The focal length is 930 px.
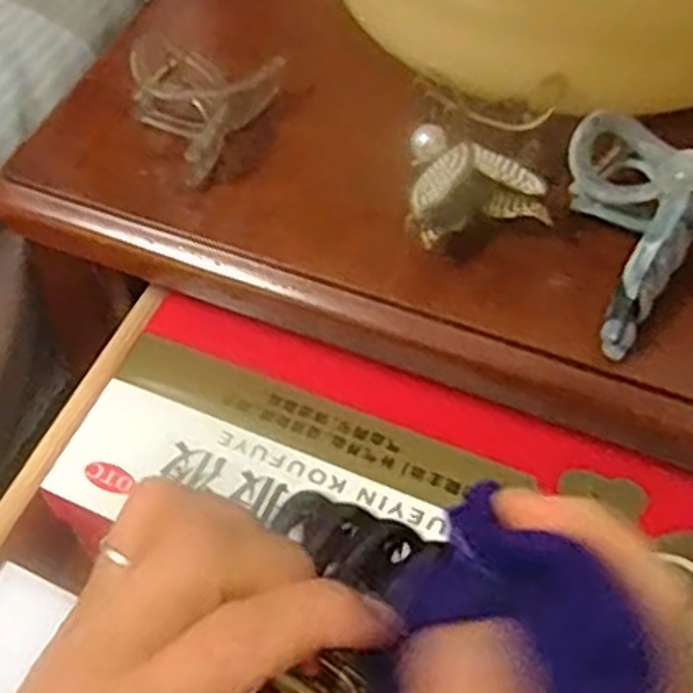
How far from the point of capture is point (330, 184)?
416 millimetres

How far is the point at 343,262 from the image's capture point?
0.388 meters

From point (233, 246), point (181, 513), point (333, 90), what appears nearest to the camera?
point (181, 513)

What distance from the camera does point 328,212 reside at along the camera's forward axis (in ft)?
1.332

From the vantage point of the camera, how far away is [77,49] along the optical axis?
1.732 ft

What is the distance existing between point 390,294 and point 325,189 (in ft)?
0.215

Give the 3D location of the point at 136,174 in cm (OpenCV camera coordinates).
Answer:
(-9.6, -7.9, 41.4)

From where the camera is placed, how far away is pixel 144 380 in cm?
43.2

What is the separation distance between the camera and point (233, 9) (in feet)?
1.633

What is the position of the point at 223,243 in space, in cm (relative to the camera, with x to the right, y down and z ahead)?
(-5.4, -4.4, 39.5)

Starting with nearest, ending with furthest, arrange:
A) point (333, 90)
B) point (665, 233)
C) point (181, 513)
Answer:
point (181, 513) < point (665, 233) < point (333, 90)

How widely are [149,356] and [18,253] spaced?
0.113 metres

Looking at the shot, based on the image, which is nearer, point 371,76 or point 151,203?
point 151,203

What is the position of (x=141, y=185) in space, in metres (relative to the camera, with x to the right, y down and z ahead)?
(-0.093, -0.073, 0.411)

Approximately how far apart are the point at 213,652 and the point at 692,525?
0.263 metres

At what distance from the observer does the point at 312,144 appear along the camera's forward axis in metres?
0.433

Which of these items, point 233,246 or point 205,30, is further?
point 205,30

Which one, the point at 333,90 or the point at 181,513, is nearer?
the point at 181,513

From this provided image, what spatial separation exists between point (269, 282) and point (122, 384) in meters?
0.093

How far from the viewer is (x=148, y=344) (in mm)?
440

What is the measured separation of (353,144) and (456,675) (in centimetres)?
28.8

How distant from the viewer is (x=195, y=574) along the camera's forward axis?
21.0 cm

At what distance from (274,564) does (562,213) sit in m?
0.241
